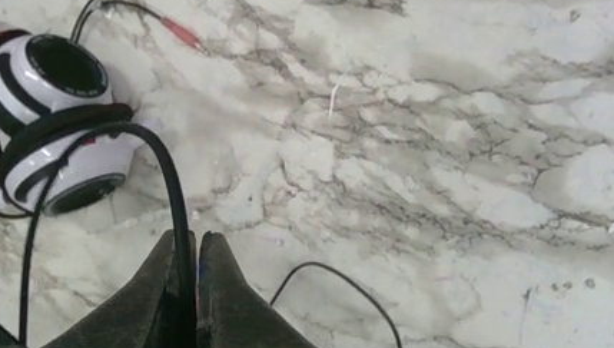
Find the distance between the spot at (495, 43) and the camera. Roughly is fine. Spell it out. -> Forty-three centimetres.
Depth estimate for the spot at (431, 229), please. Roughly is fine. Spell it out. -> Forty-three centimetres.
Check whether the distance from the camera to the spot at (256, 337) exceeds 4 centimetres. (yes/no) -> Yes.
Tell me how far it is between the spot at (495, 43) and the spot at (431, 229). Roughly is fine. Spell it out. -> Thirteen centimetres.
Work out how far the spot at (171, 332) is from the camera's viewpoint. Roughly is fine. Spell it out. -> Nine centimetres.
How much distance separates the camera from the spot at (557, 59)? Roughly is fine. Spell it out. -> Forty-two centimetres.
